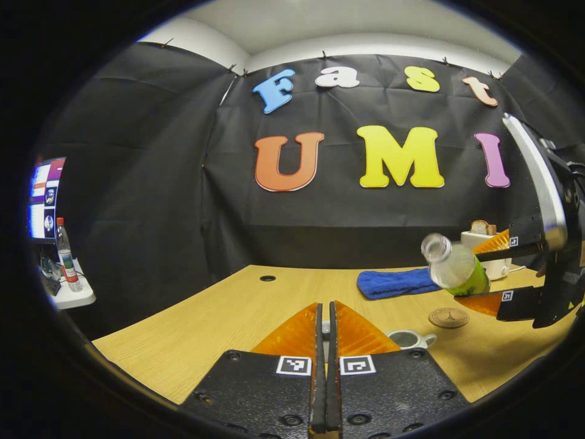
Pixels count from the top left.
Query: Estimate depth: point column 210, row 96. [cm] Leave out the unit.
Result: 82.2
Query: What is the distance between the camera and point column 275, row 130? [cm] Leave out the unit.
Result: 81.9
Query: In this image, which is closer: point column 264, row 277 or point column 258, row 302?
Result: point column 258, row 302
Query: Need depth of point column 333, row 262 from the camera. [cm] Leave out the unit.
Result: 69.5
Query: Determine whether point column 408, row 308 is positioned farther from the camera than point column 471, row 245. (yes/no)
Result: No
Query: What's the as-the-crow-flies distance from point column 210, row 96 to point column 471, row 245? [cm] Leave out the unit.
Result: 144.1
